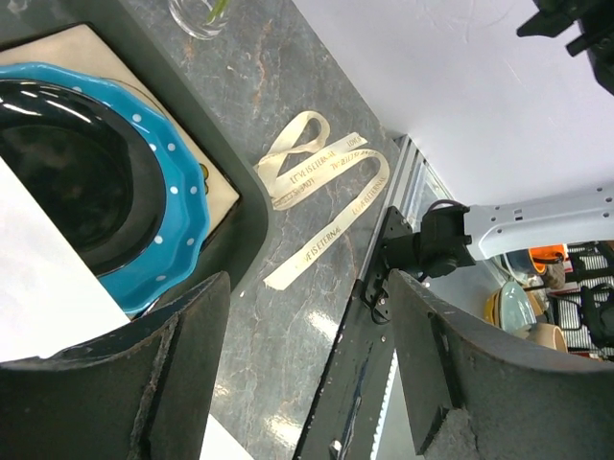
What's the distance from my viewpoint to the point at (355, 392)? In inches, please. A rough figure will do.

Approximately 19 inches.

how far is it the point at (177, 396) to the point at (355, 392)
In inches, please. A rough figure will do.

It comes to 18 inches.

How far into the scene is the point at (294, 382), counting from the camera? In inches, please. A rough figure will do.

Roughly 17 inches from the viewpoint.

